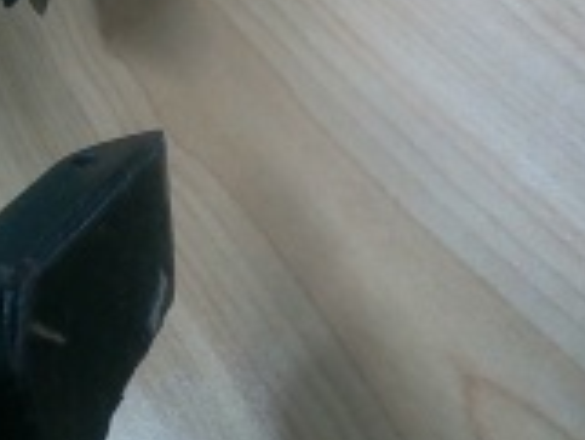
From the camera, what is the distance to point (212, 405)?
0.122m

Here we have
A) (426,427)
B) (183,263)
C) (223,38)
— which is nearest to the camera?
(426,427)

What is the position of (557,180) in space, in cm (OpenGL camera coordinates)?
(4.3, 0.6, -12.2)

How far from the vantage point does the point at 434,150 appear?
0.428ft

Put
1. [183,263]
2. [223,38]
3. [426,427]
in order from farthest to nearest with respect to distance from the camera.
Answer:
[223,38] > [183,263] > [426,427]

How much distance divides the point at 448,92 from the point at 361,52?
0.019 meters

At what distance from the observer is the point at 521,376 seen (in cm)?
11.0

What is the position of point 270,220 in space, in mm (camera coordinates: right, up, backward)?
(-3, 0, -133)

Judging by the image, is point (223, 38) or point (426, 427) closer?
point (426, 427)

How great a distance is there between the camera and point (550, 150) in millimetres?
124

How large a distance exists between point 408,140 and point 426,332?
0.112 ft

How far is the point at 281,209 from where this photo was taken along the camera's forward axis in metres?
0.134

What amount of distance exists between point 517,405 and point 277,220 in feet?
0.160

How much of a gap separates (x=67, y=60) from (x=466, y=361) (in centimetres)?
10.1

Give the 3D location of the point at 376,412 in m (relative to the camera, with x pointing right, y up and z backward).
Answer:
(0.012, -0.027, -0.114)

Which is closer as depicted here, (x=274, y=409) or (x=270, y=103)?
(x=274, y=409)

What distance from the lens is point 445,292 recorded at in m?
0.119

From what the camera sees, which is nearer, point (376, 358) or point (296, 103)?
point (376, 358)

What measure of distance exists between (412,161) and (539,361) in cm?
3.9

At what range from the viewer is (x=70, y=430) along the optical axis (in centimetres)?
7.3

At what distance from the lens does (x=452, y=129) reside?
13.1 centimetres

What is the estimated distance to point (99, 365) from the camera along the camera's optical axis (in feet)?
0.257

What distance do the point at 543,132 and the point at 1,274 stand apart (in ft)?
0.296
